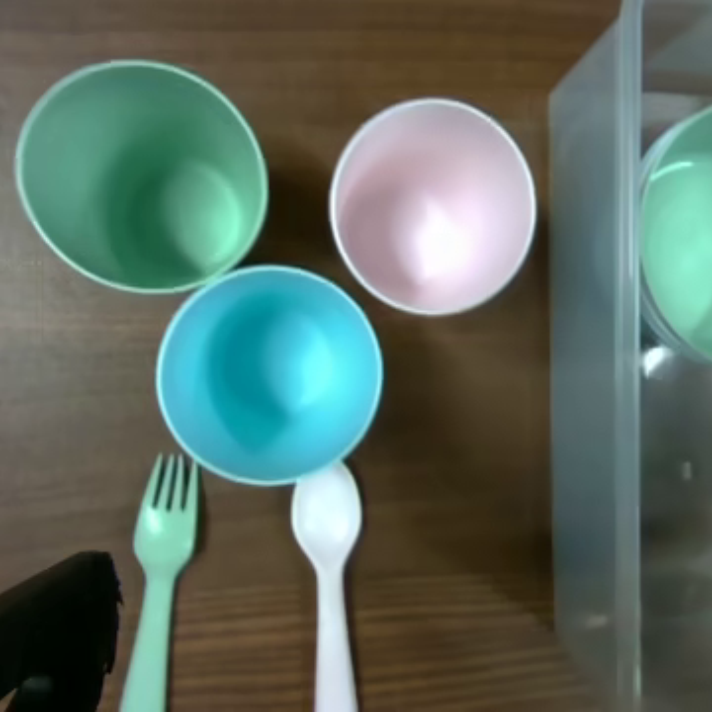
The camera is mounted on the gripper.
Prompt: Is the separation between the green fork and the tool tip below 10 cm? Return a boolean.
Response: False

Prompt: Does the blue cup at (271, 358) sit on the left-hand side of the gripper in this picture? Return a boolean.
Response: True

Prompt: The white spoon at (329, 501), left or right of the fingertips, and how much? In cm, please. Roughly is fine.
Response: Left: 5 cm

Prompt: Is the white spoon at (329, 501) beyond where the jaws end up after a 10 cm advance along their pointing direction? Return a boolean.
Response: True

Prompt: fingertips—the pink cup at (434, 198) distance? In cm, please. Roughly is fine.
Response: About 24 cm

